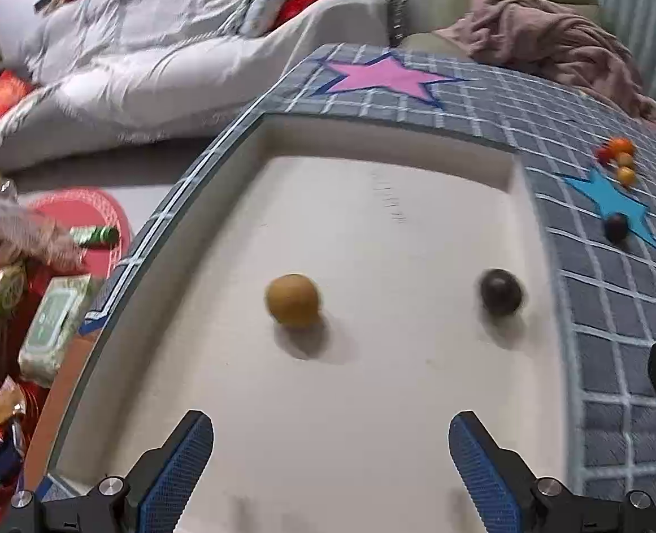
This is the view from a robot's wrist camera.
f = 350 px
[request] how far the shallow cream tray located at 383,121 from the surface at 544,155
[reply] 18 cm.
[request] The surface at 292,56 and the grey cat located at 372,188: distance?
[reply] I'd need a view that shows the grey cat, and this one doesn't.
[request] What distance separates the surface at 95,285 from the tan round fruit located at 293,299?
[reply] 38 cm.
